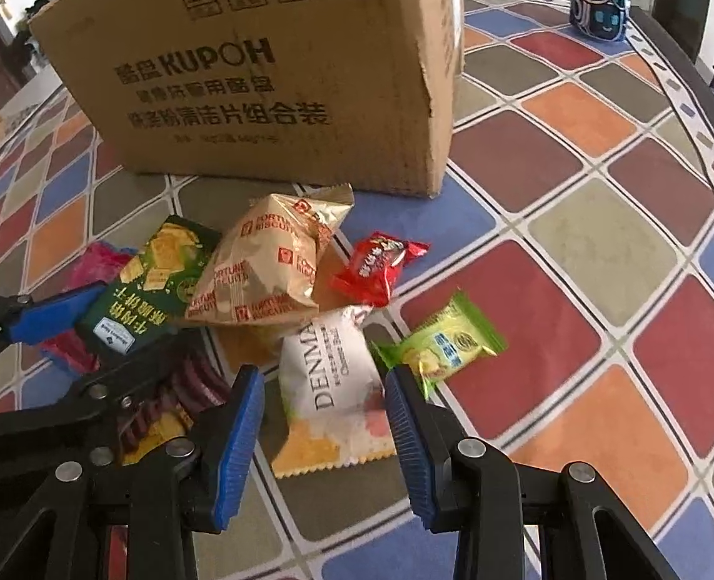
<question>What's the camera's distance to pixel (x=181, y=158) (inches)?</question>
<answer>About 8.3 in from the camera.</answer>
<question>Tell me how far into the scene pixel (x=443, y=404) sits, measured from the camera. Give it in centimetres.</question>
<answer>It's about 13.7 cm away.</answer>
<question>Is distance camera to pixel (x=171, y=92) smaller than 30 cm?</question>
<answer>Yes</answer>
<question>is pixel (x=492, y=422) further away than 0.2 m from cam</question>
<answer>No</answer>
